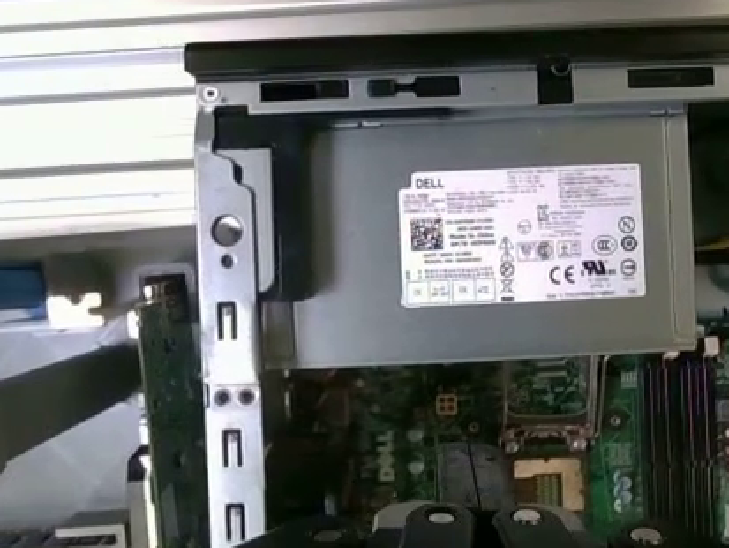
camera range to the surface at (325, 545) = 10.5 cm
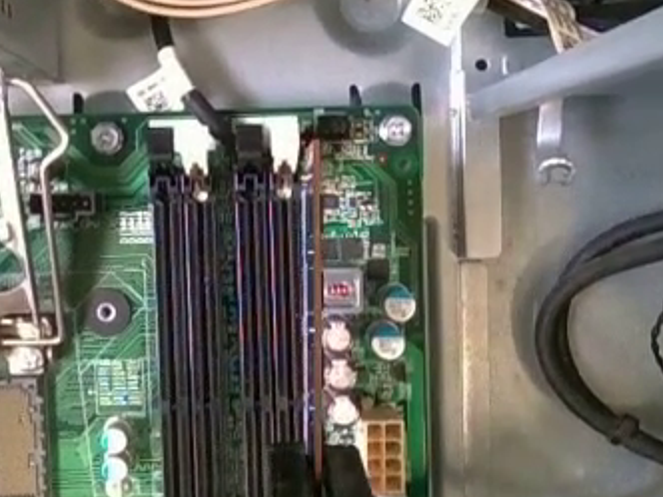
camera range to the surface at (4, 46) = 15.2 cm
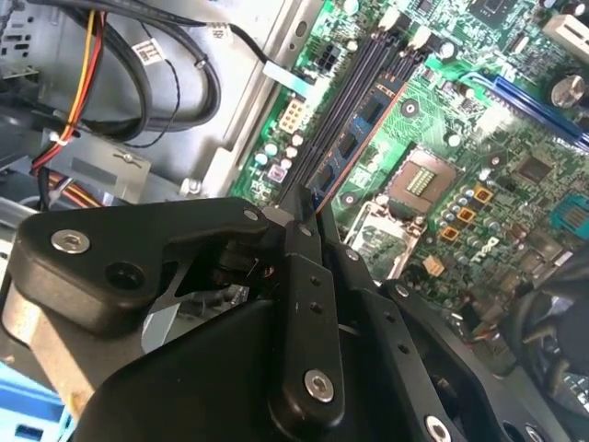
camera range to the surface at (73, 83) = 24.3 cm
